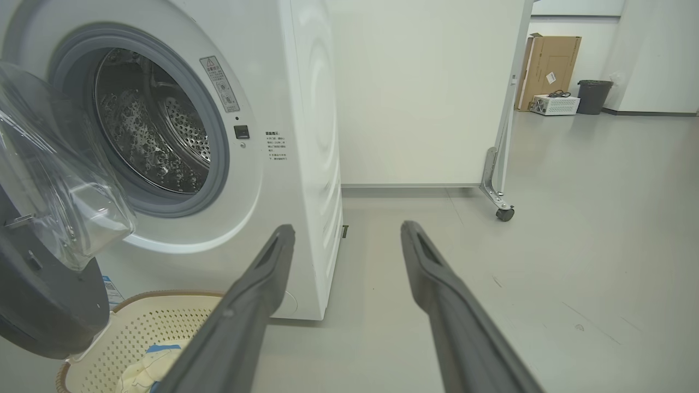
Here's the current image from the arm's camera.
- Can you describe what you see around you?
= A white front-loading washing machine stands on the left with its round door open, and a cream-coloured basket with some cloth in it sits below. Beyond it is a large white board on a wheeled stand. In the far background on the right, a dark bin and a brown box-like object stand on the grey floor near a white wall.
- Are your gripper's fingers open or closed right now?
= Open
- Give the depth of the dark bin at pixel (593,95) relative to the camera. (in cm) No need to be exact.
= 247
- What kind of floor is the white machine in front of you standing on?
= A smooth, plain grey floor
